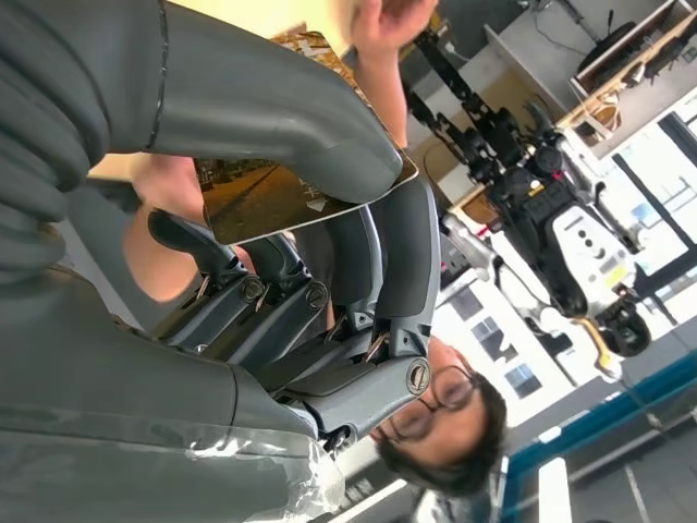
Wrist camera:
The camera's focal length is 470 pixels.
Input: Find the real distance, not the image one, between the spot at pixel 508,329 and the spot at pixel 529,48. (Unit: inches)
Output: about 93.5 inches
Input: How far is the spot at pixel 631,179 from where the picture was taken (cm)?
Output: about 360.7 centimetres
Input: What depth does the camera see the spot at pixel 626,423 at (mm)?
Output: about 3636 millimetres
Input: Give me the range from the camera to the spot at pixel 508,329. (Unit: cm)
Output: about 407.6 centimetres
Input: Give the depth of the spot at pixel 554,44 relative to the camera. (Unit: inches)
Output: about 100.4 inches
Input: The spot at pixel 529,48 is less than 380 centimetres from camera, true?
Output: yes
